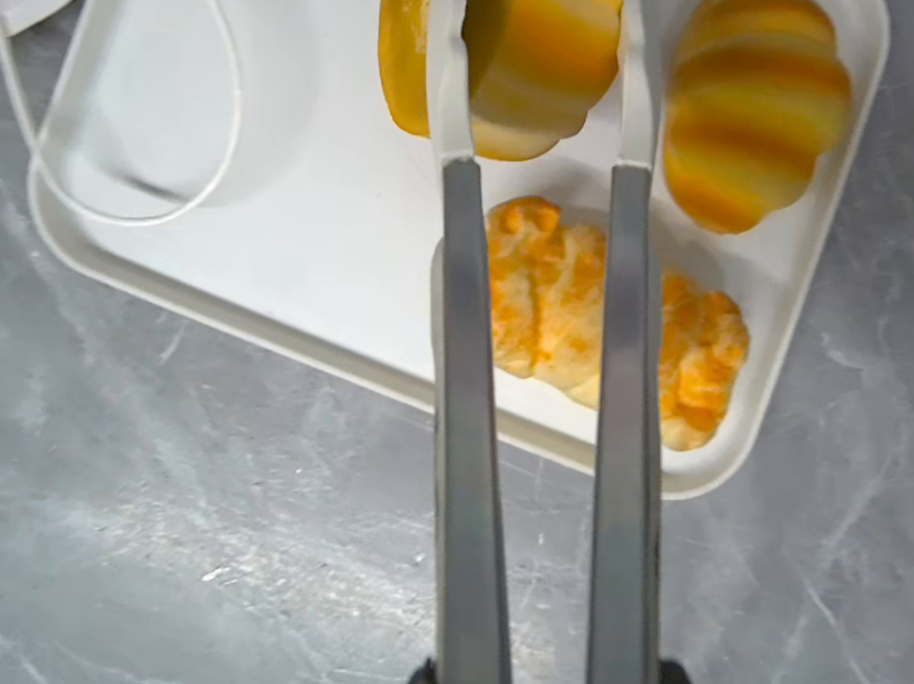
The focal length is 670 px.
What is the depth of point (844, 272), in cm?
28.2
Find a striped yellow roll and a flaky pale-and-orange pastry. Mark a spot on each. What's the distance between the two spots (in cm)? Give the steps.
Striped yellow roll: at (757, 108), depth ≈ 23.3 cm
Flaky pale-and-orange pastry: at (545, 256), depth ≈ 23.2 cm
Offset in the image plane ≈ 8.8 cm
Depth offset = 23.3 − 23.2 = 0.1 cm
Distance = √(offset in the image plane² + depth offset²) = √(8.8² + 0.1²) = 8.8 cm
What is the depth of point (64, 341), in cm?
27.5
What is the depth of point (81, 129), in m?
0.271
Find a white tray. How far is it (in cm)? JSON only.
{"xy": [295, 260], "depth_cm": 27.4}
